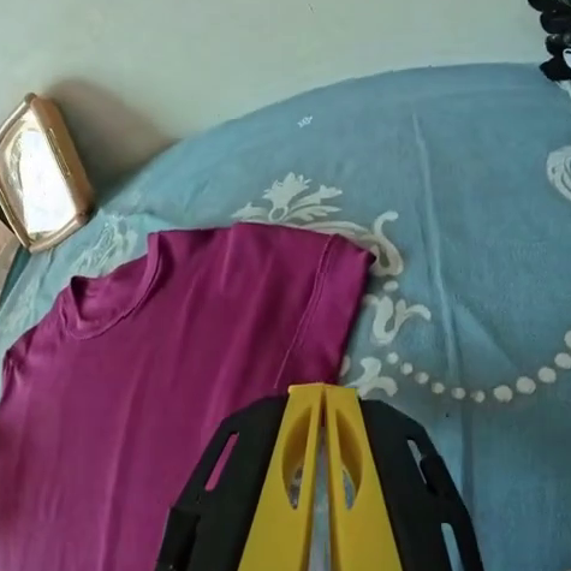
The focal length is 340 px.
Input: Could you estimate how far pixel (182, 333) is from the camera?
[1] 31.9 cm
[2] 53.2 cm
Output: 1
Input: Could you estimate how far pixel (308, 378) is from the camera?
[1] 217.2 cm
[2] 22.5 cm
[3] 47.9 cm
[4] 102.0 cm
Output: 2
Input: Could you estimate how far pixel (97, 485) is from the camera?
[1] 3.4 cm
[2] 6.7 cm
[3] 13.1 cm
[4] 25.6 cm
Output: 4
Input: Could you estimate how far pixel (503, 225) is from the camera?
[1] 38.5 cm
[2] 23.7 cm
Output: 2
Input: Could you estimate how far pixel (424, 257) is from the camera?
[1] 49.6 cm
[2] 197.9 cm
[3] 24.9 cm
[4] 99.1 cm
Output: 3
Input: Could you estimate how far pixel (230, 108) is from the camera?
[1] 67.7 cm
[2] 38.1 cm
Output: 1
Input: Can you measure pixel (182, 333) to pixel (424, 257)?
[1] 22.6 cm
[2] 11.2 cm
Output: 1
Input: Work out how far pixel (559, 547) is from the camera's viewpoint.
[1] 4.7 cm
[2] 9.3 cm
[3] 36.3 cm
[4] 18.4 cm
Output: 2
